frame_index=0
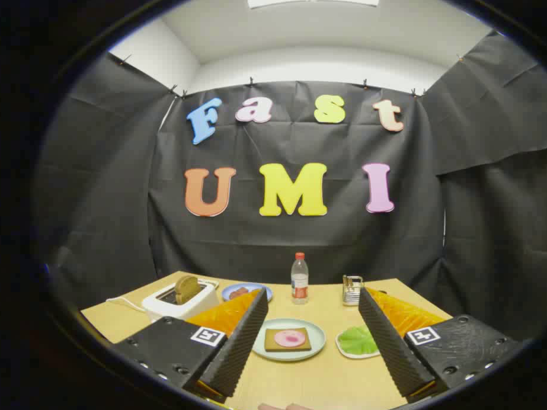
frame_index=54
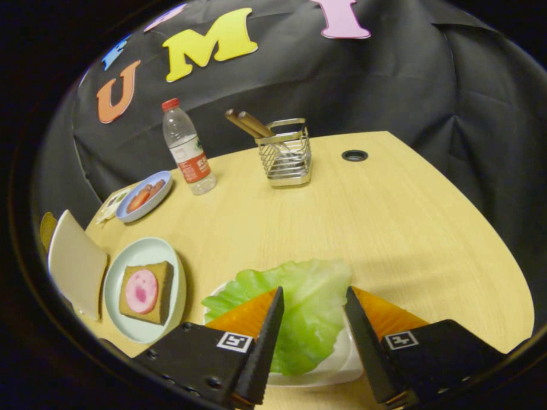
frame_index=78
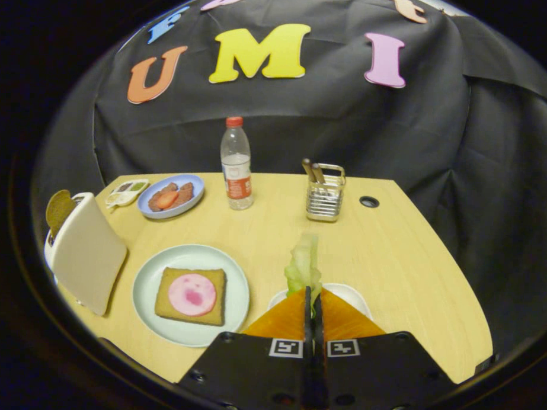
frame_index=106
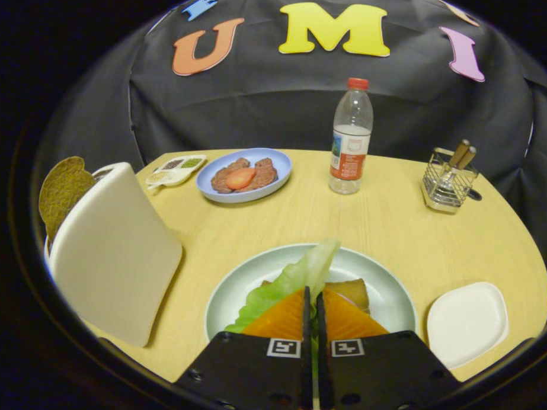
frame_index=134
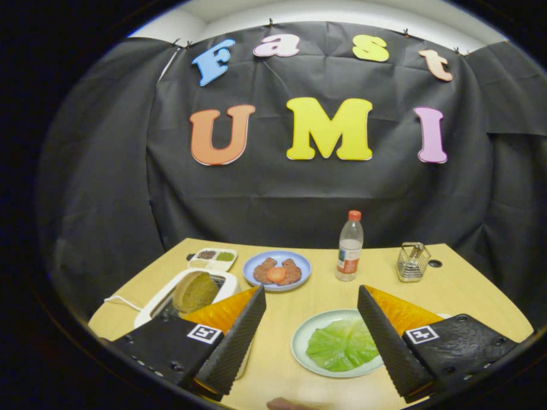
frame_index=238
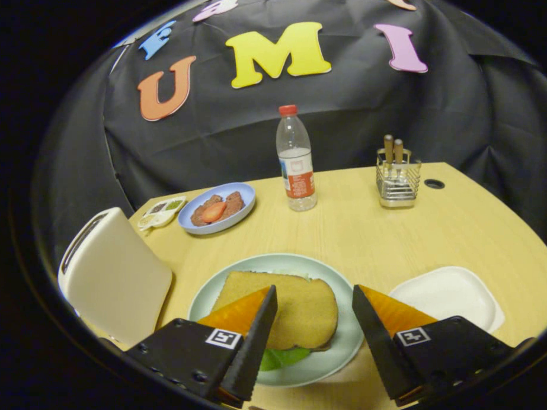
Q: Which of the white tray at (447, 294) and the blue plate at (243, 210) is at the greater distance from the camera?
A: blue plate
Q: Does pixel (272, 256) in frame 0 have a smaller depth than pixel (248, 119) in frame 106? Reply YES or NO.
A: NO.
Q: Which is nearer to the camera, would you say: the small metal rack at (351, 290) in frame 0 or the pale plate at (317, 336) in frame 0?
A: pale plate
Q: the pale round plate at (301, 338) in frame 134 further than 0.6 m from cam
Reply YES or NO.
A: NO.
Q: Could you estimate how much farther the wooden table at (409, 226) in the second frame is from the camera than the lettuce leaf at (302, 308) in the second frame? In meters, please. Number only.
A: 0.060
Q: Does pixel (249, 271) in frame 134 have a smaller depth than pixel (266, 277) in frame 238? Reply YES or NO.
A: NO.
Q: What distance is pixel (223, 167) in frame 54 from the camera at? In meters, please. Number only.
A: 0.506
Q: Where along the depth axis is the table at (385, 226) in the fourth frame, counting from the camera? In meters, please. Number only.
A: 0.256
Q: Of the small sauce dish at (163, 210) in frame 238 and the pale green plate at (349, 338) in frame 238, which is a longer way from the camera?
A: small sauce dish
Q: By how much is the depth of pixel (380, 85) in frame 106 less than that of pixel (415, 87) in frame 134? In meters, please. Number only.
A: 0.119
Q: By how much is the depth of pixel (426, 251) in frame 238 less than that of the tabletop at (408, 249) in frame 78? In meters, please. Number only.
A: 0.113
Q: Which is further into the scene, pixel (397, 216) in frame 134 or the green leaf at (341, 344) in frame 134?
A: pixel (397, 216) in frame 134
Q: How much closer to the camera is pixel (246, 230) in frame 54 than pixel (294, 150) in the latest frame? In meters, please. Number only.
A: 0.050
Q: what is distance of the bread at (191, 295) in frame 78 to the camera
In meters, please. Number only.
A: 0.227
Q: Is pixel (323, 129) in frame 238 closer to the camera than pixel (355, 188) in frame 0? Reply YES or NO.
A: YES.
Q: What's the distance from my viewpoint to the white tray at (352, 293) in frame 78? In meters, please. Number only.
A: 0.236
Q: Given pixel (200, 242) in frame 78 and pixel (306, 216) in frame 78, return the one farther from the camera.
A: pixel (306, 216) in frame 78
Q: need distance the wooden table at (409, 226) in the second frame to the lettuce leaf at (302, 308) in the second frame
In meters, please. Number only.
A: 0.178
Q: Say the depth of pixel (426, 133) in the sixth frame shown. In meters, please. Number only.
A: 0.519
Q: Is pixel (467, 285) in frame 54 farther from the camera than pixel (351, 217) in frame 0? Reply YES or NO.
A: NO.
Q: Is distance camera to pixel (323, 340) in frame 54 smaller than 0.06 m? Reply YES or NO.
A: NO.
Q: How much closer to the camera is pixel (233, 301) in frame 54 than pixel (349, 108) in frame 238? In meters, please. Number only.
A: 0.390
